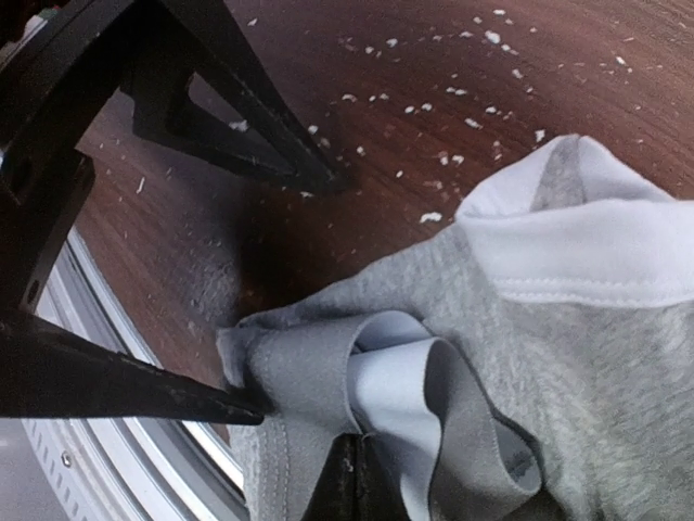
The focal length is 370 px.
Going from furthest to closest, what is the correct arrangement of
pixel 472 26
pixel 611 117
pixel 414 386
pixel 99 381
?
pixel 472 26
pixel 611 117
pixel 414 386
pixel 99 381

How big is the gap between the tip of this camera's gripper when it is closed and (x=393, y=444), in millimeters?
16

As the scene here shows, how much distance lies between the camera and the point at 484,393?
3.20 inches

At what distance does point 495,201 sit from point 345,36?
0.105 metres

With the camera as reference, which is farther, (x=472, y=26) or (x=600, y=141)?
(x=472, y=26)

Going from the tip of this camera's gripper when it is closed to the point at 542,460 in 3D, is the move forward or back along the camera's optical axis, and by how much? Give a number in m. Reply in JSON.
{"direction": "back", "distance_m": 0.022}

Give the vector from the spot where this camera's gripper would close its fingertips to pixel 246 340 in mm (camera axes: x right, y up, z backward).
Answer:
(-34, 29, -16)

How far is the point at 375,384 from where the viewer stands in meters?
0.081

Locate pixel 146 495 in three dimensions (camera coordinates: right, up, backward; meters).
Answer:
(-0.098, -0.114, -0.132)

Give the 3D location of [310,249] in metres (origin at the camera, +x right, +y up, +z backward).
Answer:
(-0.014, 0.003, -0.124)

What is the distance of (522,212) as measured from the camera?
0.077 m

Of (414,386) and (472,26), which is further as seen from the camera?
(472,26)

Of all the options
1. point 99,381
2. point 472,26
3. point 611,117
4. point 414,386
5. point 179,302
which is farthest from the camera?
point 179,302

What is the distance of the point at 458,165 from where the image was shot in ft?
0.367

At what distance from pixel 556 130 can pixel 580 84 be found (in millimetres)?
23

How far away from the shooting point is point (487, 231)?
6.8 centimetres

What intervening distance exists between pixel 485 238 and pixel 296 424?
0.068 metres

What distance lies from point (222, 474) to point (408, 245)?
0.129 meters

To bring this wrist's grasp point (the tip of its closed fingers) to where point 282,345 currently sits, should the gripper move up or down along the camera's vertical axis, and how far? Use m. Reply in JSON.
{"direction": "up", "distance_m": 0.031}

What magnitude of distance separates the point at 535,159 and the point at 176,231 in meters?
0.140

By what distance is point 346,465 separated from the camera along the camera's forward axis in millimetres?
76

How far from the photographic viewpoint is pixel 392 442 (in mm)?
82

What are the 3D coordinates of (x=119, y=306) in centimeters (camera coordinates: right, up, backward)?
(-11.9, -2.5, -16.3)

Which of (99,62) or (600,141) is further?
(600,141)

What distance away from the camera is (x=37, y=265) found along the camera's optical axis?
0.078 metres

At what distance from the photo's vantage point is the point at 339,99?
0.434 feet

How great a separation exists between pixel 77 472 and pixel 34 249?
162 millimetres
